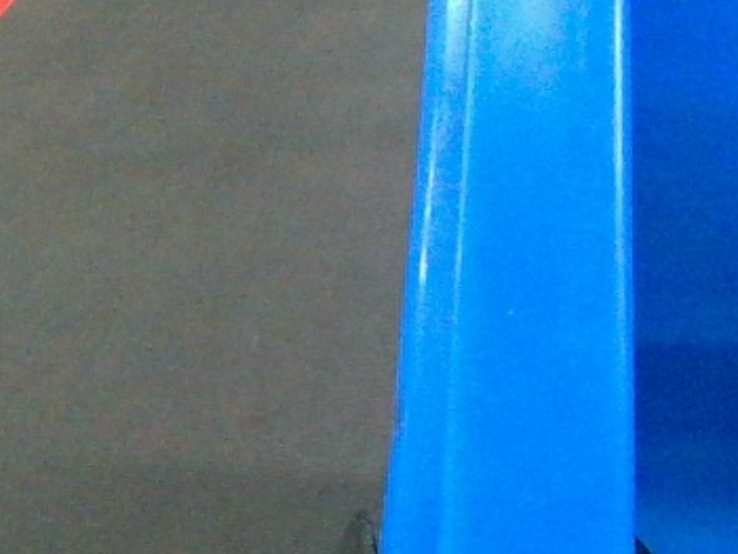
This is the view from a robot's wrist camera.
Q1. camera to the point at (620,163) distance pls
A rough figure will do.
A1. 8 cm

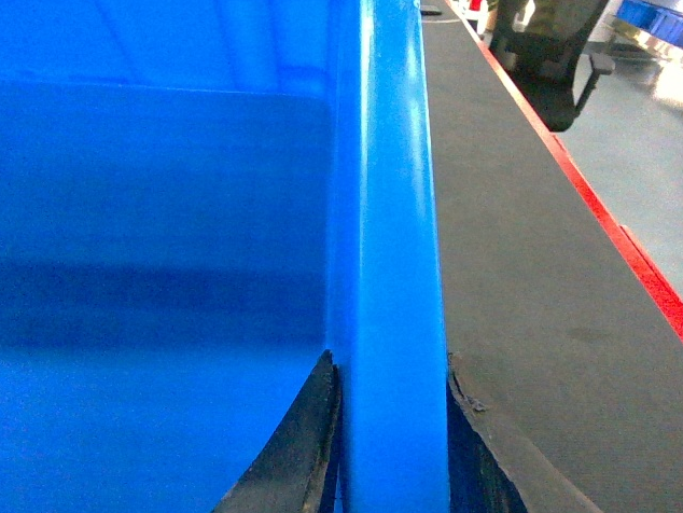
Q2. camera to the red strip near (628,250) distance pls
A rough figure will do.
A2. 54 cm

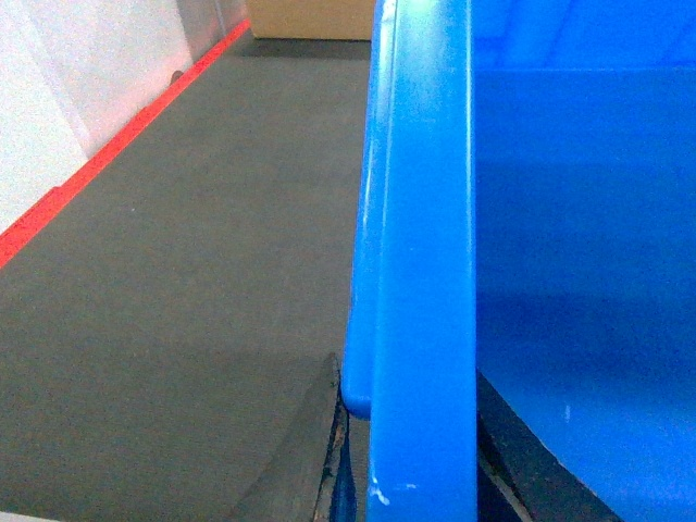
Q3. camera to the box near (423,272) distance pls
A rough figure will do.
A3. 7 cm

